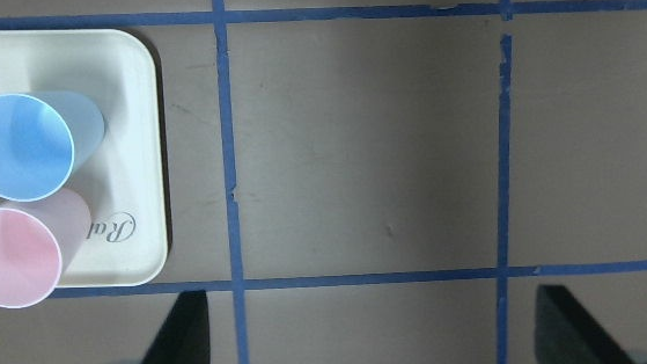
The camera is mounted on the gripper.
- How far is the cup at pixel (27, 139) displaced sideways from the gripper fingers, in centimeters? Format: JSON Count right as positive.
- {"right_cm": -25.8}
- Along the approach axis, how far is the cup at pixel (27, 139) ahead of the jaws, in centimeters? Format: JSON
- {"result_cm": 27.4}
